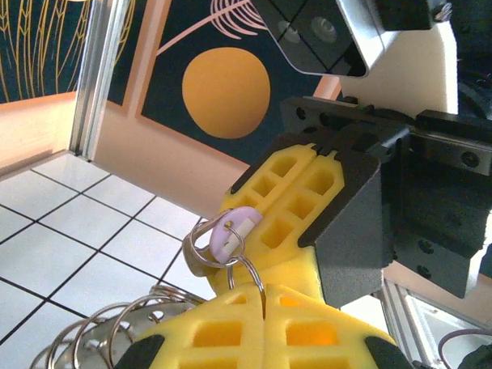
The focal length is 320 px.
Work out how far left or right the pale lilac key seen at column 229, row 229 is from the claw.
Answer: 1.1 centimeters left
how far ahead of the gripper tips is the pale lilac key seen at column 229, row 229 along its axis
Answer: 2.4 centimeters
